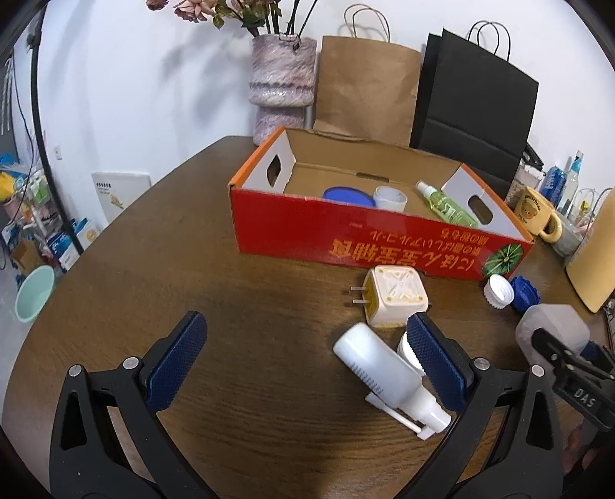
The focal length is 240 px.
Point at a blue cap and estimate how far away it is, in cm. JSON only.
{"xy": [342, 194], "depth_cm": 28.9}
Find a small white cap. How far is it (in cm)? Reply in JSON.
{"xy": [498, 290], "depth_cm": 18.9}
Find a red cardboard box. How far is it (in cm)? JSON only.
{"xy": [283, 217], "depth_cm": 18.6}
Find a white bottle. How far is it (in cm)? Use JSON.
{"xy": [389, 376], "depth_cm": 11.9}
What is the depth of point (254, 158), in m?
0.220
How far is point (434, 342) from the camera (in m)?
0.076
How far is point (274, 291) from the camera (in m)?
0.191
